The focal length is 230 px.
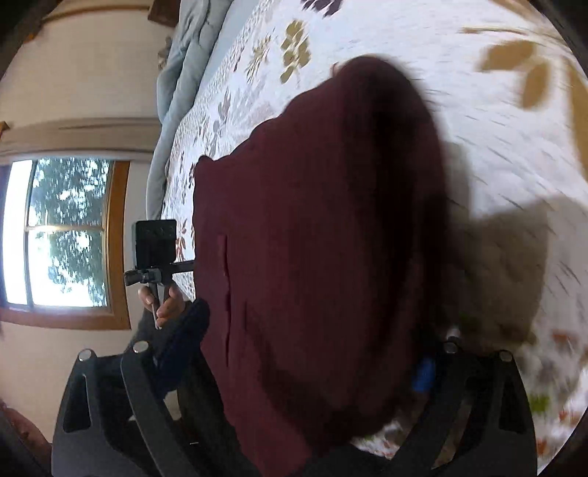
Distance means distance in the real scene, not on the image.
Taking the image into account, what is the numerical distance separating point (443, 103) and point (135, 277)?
1.112 feet

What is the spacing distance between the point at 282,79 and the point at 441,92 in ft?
0.584

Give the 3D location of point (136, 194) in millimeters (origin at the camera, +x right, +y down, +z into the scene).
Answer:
(-1304, -386, 1476)

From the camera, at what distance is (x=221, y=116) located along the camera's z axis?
40.4 cm

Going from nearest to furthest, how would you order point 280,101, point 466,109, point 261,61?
1. point 466,109
2. point 280,101
3. point 261,61

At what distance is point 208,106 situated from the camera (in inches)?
23.77

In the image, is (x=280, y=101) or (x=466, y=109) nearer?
(x=466, y=109)

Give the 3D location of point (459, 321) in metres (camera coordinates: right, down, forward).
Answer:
(0.070, 0.034, 0.073)

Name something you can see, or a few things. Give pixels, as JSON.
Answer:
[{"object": "window", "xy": [62, 235]}]

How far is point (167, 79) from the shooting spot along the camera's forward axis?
0.860m

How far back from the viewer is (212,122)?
0.498 meters

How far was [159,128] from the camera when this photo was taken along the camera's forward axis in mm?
1436

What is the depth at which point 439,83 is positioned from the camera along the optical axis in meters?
0.072

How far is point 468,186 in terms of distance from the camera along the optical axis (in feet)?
0.233

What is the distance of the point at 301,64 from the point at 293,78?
0.70 inches

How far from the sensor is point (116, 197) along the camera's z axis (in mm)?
1370

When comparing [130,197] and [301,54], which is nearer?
[301,54]

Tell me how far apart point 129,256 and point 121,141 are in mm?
935
